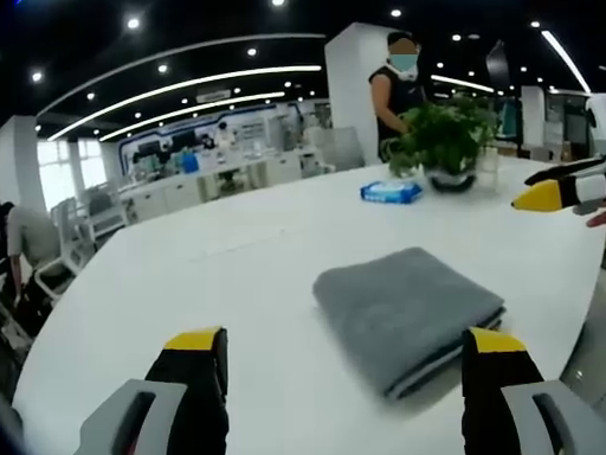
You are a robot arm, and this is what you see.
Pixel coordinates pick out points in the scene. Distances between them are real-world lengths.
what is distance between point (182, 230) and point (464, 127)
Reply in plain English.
A straight line from point (182, 230) to point (464, 127) would be 919 mm long.
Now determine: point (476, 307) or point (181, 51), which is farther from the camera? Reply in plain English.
Comparing how far point (476, 307) and point (181, 51) are from the camera, the farther is point (181, 51).
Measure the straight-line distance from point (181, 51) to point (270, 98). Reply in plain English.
Point (181, 51) and point (270, 98) are 3116 mm apart.
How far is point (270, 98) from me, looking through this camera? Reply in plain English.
Measured from the camera, point (270, 98) is 5632 mm away.
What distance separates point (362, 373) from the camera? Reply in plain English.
Along the camera's viewing axis, point (362, 373) is 210 mm out.
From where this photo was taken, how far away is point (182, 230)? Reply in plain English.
In this image, the depth of point (182, 230) is roughly 758 mm.
